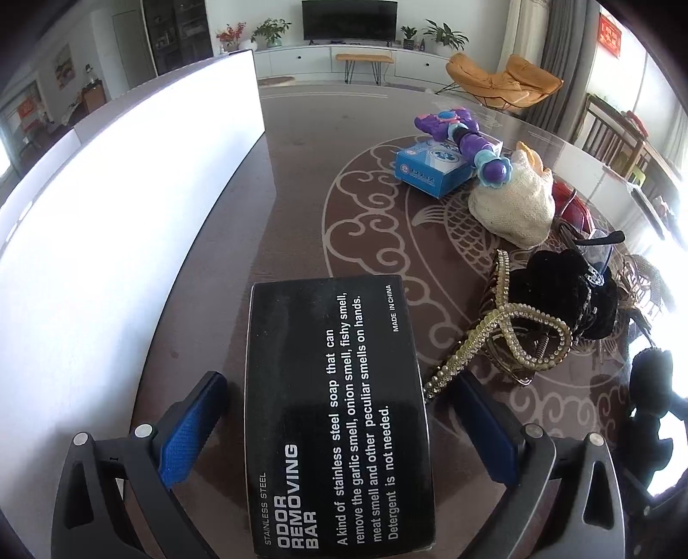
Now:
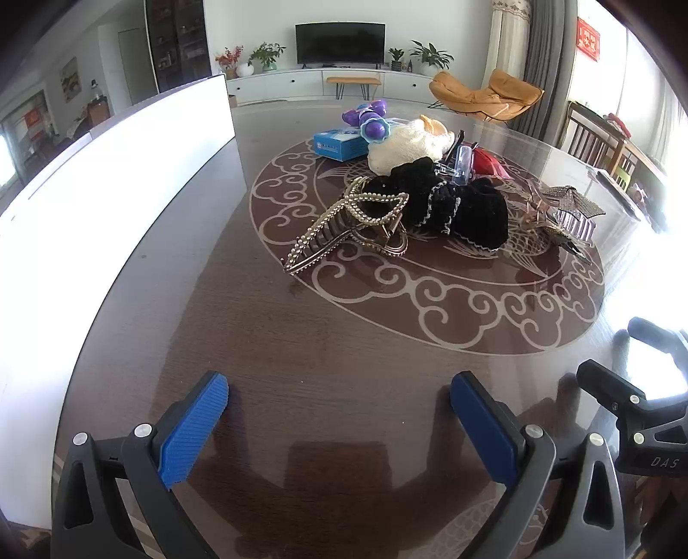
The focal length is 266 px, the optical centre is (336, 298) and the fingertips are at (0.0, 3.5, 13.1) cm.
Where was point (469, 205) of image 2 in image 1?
[600, 313]
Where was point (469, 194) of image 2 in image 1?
[600, 296]
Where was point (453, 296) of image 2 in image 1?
[568, 412]
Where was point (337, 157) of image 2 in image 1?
[432, 192]
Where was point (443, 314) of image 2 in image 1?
[560, 434]
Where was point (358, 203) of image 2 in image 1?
[512, 320]
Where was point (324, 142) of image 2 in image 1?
[413, 166]
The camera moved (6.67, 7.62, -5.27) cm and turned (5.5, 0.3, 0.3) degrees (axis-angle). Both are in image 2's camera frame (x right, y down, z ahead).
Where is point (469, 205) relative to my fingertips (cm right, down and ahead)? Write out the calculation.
Same point in image 1: (600, 313)
Lens distortion: too large to triangulate
Depth by eye ≈ 15.0 cm
Right of the camera ≈ 8.7 cm
Down from the camera ≈ -6.0 cm
Offset = (right, down, depth) − fingertips = (8.7, -6.0, 15.0) − (0.0, 3.5, 13.1) = (8.7, -9.5, 1.9) cm
Would the fingertips close on that exact spot? no
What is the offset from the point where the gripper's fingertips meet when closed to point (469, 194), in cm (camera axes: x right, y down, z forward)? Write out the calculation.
Same point in image 1: (600, 296)
Lens distortion: too large to triangulate
Depth by eye ≈ 15.0 cm
Right of the camera ≈ 8.8 cm
Down from the camera ≈ -6.9 cm
Offset = (right, down, depth) − fingertips = (8.8, -6.9, 15.0) − (0.0, 3.5, 13.1) = (8.8, -10.4, 1.9) cm
Would the fingertips close on that exact spot? no
